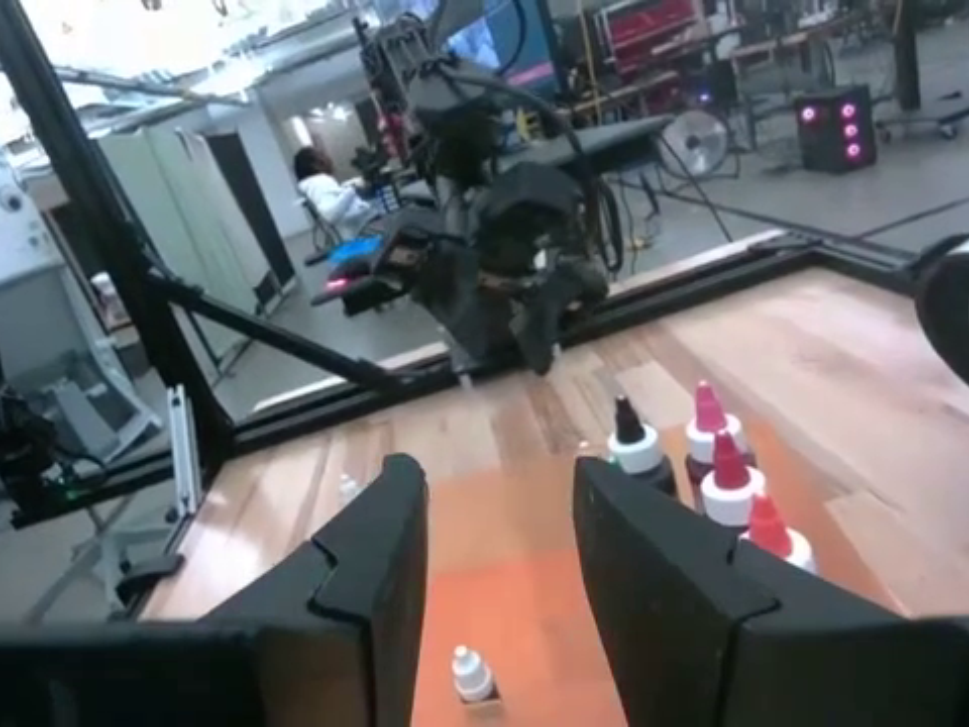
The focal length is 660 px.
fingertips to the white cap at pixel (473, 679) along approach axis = 149mm
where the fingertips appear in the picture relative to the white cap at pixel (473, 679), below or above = above
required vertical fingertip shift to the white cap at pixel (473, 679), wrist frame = 199mm down
